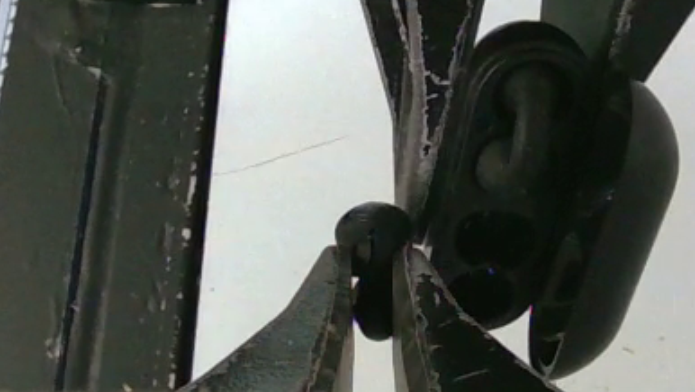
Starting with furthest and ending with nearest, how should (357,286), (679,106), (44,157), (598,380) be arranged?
(44,157), (679,106), (598,380), (357,286)

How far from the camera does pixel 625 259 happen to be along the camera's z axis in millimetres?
137

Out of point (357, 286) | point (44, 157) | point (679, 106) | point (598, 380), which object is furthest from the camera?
point (44, 157)

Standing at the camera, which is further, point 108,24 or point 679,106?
point 108,24

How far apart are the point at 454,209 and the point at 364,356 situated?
255 millimetres

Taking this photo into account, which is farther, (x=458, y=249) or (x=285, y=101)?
(x=285, y=101)

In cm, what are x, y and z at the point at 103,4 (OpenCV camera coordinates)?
(-14.0, -11.1, 44.7)

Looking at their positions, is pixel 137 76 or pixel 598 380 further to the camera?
pixel 137 76

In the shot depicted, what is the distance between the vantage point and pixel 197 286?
41.1 cm

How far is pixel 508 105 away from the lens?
5.66 inches

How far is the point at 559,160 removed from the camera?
0.475 ft

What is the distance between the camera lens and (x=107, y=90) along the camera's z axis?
0.437 metres

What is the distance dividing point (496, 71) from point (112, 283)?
31.7cm

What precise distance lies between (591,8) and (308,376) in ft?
0.306

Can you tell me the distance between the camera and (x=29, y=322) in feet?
1.344

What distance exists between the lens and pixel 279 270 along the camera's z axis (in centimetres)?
40.7

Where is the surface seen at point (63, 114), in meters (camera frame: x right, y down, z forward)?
(-0.157, -0.046, 0.434)

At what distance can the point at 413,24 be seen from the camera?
140 mm

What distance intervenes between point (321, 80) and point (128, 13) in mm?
119

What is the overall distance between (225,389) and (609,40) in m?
0.095

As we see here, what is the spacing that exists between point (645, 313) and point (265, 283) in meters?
0.193

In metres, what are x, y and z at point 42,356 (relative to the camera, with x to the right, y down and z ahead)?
(-0.156, 0.082, 0.405)

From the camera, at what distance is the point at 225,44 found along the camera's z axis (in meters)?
0.439
